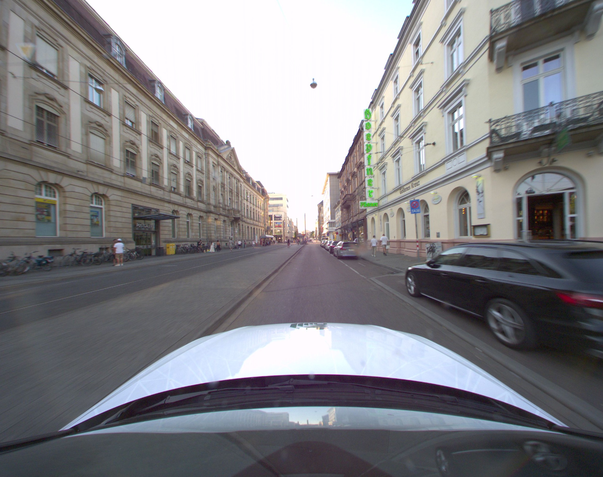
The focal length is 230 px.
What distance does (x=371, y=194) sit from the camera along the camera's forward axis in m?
23.6

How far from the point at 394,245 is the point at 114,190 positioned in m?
24.7

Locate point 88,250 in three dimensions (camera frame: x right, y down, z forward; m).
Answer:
(-16.19, 0.94, 16.84)

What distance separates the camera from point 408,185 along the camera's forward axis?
16461 millimetres

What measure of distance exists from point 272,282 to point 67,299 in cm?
566

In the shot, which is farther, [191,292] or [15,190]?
[15,190]

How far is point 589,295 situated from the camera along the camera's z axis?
7.76 ft

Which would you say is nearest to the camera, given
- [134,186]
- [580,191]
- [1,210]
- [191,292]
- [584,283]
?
[584,283]

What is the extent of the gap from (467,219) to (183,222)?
101ft

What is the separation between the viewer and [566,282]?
99.1 inches

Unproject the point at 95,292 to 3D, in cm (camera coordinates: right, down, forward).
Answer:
(-643, 166, 689)

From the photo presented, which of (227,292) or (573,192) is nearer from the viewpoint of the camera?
(227,292)

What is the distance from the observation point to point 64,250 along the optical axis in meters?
15.2

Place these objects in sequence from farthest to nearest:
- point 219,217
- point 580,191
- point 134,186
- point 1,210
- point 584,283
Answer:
1. point 219,217
2. point 134,186
3. point 1,210
4. point 580,191
5. point 584,283

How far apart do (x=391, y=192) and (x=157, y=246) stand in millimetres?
25030

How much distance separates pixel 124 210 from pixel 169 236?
22.7ft

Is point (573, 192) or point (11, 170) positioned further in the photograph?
point (11, 170)

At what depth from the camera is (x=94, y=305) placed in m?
4.87

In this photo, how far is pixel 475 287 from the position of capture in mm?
3636

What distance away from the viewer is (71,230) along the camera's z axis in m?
15.9

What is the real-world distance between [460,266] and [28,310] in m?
9.30

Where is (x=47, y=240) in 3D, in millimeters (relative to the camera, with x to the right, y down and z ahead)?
(-16395, 225, 14319)

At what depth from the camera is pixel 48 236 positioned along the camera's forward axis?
15096mm
